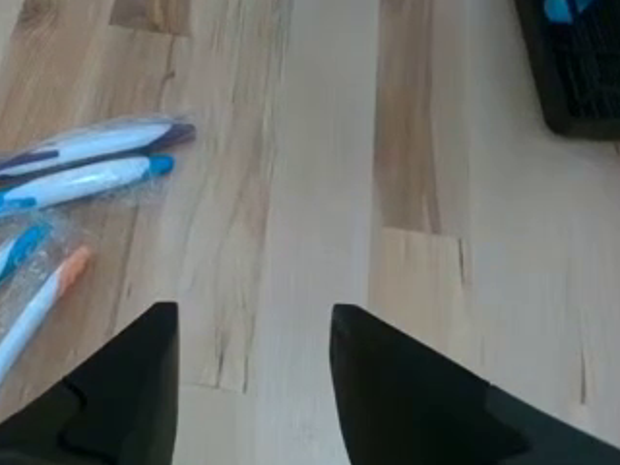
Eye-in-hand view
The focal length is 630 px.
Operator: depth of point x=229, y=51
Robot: About 11.8 inches.
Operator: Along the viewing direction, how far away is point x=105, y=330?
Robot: The camera is 9.2 inches from point x=105, y=330.
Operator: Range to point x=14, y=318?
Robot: It's roughly 8.9 inches from the lens.
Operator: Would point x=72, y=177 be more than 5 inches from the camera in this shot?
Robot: yes
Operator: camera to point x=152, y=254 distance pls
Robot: It's about 9.8 inches away.
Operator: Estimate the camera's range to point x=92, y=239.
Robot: Point x=92, y=239 sits about 9.7 inches away.
